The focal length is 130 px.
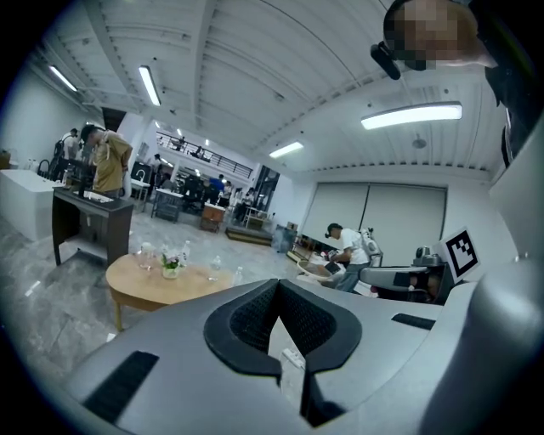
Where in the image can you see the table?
(161, 285)

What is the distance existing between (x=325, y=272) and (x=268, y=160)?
145.41 inches

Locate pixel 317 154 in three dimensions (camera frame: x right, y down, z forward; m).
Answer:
(1.048, -1.553, 2.945)

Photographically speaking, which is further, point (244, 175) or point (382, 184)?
point (244, 175)

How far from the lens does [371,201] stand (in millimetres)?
2582

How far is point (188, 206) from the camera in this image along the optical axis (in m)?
4.00

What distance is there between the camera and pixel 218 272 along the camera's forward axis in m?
0.90

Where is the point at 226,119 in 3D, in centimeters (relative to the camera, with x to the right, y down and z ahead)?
(-112.5, -224.5, 245.6)

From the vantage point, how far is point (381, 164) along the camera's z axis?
7.366 feet

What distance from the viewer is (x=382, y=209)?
7.708 feet

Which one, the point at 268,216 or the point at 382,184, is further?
the point at 268,216

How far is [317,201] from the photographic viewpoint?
3868mm

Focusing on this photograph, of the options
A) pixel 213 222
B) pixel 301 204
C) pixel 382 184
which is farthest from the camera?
pixel 301 204

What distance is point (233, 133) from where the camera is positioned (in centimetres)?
304.7

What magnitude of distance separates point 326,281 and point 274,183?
422.7 cm

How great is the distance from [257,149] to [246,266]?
3.31 meters

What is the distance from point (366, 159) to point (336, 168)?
1.02 metres

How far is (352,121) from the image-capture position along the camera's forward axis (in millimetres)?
1562
